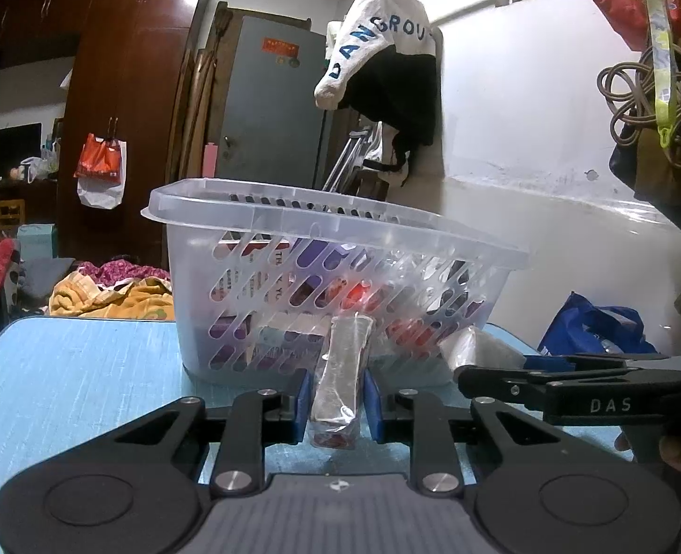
The grey packet at 477,347 sits 20.1 centimetres from the camera.
The range from the camera to the basket at 336,240 is 19.6 centimetres.
Of the spot at pixel 170,230 and the spot at pixel 250,44, the shallower in depth is the spot at pixel 170,230.
The distance from the camera to the spot at pixel 125,341 is 24.9 centimetres.
